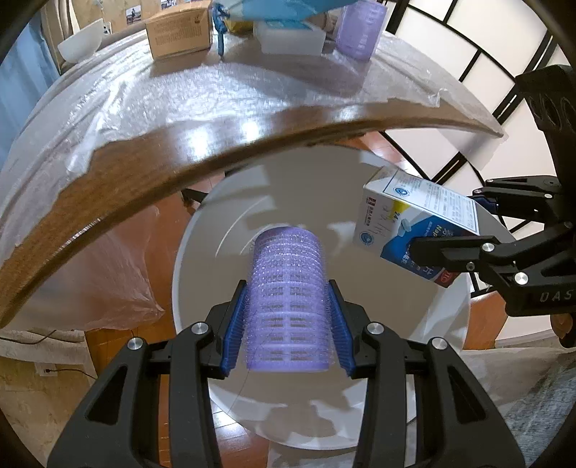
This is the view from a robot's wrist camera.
What's the grasp width for the purple hair roller? (in centimeters) The width of the purple hair roller is 3.7 centimeters.
What's the distance from my viewpoint to the white bin? (in centimeters) The z-distance from the camera to the white bin is 14.9 centimeters.
